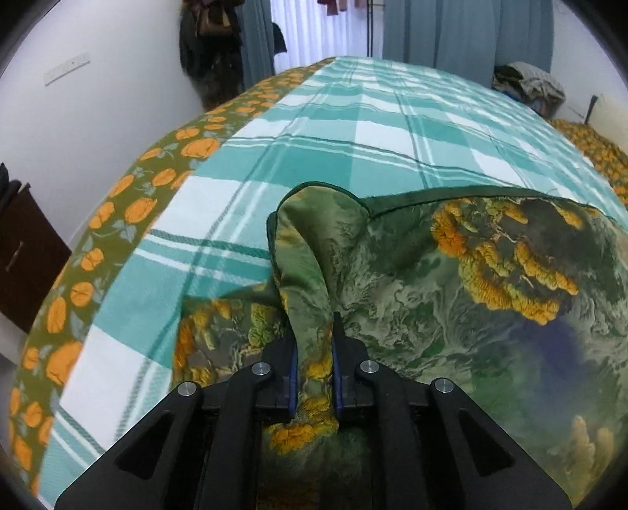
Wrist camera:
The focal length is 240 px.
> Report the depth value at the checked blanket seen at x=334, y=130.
approx. 0.288 m
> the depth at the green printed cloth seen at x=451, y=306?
approx. 0.117 m
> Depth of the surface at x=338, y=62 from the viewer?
approx. 0.844 m
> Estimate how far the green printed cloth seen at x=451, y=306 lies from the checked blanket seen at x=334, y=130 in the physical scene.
approx. 0.266 m
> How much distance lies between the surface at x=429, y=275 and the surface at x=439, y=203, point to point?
approx. 0.064 m
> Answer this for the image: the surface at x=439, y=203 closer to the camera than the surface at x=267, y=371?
no
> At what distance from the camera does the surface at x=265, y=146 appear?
approx. 0.263 m
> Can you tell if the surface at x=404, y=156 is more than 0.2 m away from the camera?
yes
